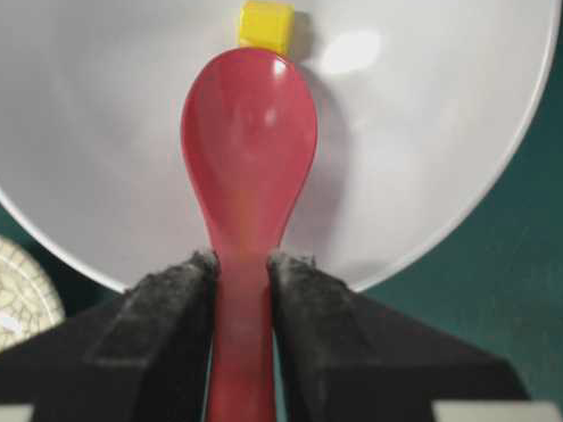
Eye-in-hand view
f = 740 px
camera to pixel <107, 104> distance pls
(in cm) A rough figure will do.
22 centimetres
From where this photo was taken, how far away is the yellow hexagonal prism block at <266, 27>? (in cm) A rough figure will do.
21 centimetres
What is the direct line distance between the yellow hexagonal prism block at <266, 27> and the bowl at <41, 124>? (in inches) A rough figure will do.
3 inches
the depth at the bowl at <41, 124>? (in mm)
200 millimetres
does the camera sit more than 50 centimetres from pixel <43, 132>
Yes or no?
no
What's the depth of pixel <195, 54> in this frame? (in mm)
226 millimetres
